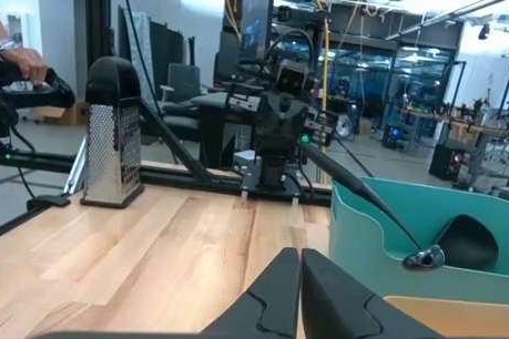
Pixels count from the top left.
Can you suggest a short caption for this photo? Robot workstation with kitchen tools on a wooden table
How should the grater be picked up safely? Grip it by the black handle on top and keep clear of the sharp grating holes.
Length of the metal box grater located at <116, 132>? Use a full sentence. At its longest, the metal box grater located at <116, 132> measures roughly 0.248 m.
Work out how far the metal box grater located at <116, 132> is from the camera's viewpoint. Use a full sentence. The camera is separated from the metal box grater located at <116, 132> by 0.587 m.
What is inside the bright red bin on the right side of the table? The bin is teal, not red; it holds dark utensils.
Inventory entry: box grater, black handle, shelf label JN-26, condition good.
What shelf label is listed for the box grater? JN-26
